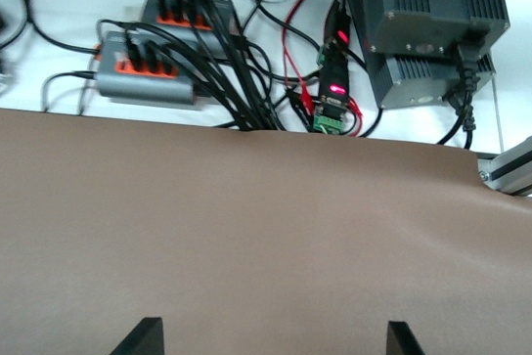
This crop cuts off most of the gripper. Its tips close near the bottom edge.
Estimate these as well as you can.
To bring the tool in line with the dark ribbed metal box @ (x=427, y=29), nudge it right.
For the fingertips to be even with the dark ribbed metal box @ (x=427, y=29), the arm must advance 9 inches.
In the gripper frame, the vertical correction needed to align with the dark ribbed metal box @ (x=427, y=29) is 8 inches up.
